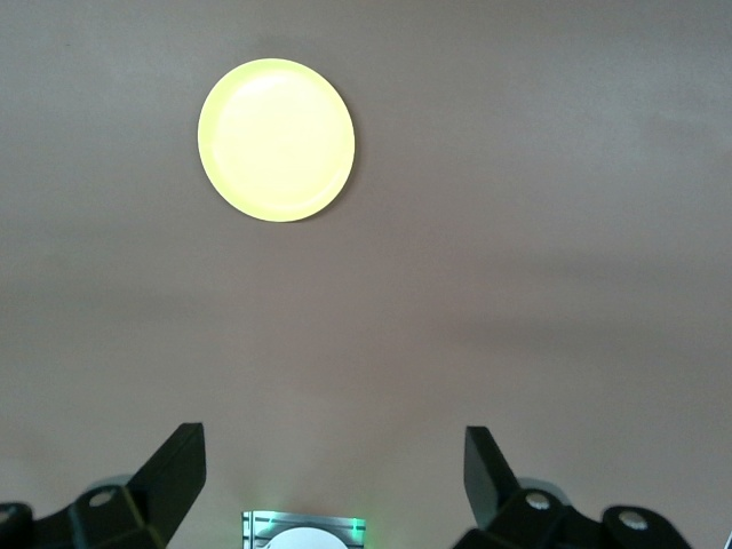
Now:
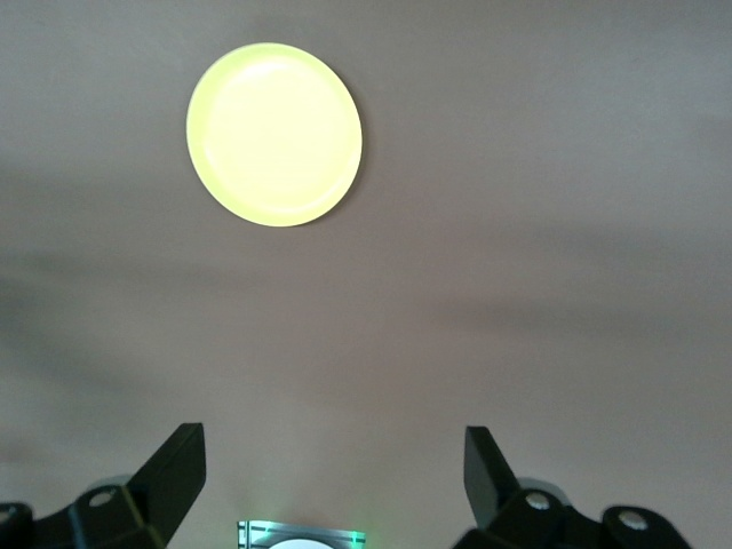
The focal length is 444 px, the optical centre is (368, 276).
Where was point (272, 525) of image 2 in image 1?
[276, 515]
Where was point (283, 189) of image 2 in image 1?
[283, 188]
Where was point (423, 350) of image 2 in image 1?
[415, 336]
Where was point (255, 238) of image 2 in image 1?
[258, 234]
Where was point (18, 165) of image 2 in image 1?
[42, 171]
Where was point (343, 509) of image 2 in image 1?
[343, 496]
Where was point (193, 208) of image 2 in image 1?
[202, 208]
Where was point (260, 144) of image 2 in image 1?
[263, 148]
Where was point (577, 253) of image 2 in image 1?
[550, 241]
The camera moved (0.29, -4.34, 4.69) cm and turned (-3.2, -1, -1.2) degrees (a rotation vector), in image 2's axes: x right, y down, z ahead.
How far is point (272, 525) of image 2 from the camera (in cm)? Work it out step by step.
Match in image 1: (276, 515)
Lens distortion: small
Corrected for the turn = (276, 515) rotated by (3.2, 1, 1.2) degrees = (282, 481)
Shift in y = 481 - 525 = -44 px
Pixels from centre = 481 - 276 = 205 px
Depth = (focal length * move down - pixels from centre * move ahead) / shift = (444 * (-4.34) - 205 * 4.69) / (-44) = (-1926.96 - 961.45) / (-44) = -2888.41 / (-44) = 65.6 cm
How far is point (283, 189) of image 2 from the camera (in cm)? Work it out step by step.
Match in image 1: (283, 188)
Lens distortion: small
Corrected for the turn = (283, 188) rotated by (3.2, 1, 1.2) degrees = (292, 161)
Shift in y = 161 - 189 = -28 px
Pixels from centre = 161 - 276 = -115 px
Depth = (focal length * move down - pixels from centre * move ahead) / shift = (444 * (-4.34) - (-115) * 4.69) / (-28) = (-1926.96 - (-539.35)) / (-28) = -1387.61 / (-28) = 49.6 cm
